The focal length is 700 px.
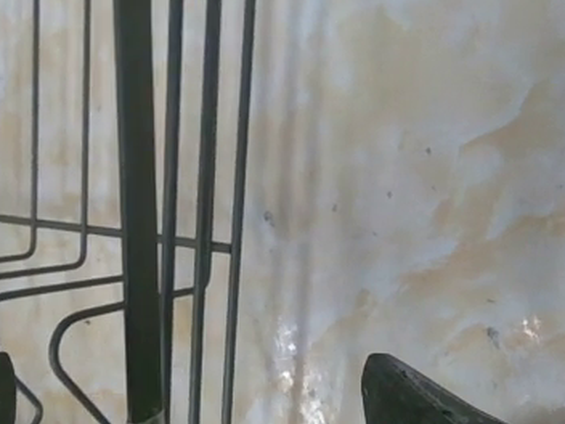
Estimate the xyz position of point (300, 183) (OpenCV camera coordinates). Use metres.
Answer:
(0.006, -0.009, 0.243)

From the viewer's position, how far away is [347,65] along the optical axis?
9.19 inches

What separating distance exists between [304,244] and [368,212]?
0.026m

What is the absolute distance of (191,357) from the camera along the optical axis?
267 mm

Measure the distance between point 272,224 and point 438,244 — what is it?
0.060 metres

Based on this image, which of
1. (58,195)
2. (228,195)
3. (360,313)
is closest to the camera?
(360,313)

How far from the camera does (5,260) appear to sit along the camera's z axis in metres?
0.297

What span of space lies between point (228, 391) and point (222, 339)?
0.020 m

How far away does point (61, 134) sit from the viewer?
0.300 meters

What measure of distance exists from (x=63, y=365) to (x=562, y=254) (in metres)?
0.215

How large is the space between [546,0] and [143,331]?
14.4 centimetres

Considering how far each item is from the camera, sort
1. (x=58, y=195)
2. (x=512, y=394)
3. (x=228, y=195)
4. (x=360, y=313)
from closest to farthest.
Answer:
(x=512, y=394) < (x=360, y=313) < (x=228, y=195) < (x=58, y=195)

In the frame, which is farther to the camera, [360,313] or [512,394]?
[360,313]

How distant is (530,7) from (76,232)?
19.6 cm

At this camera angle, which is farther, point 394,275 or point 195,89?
point 195,89

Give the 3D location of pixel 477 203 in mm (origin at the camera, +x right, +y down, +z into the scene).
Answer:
(57, -2, 214)

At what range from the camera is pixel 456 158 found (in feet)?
0.712

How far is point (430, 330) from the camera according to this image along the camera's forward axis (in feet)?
0.729

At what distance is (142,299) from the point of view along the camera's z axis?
0.144 m

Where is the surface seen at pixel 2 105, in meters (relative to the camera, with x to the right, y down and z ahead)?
(-0.132, -0.050, 0.319)

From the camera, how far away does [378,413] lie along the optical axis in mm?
136

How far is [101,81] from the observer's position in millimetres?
287

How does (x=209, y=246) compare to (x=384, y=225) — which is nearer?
(x=384, y=225)
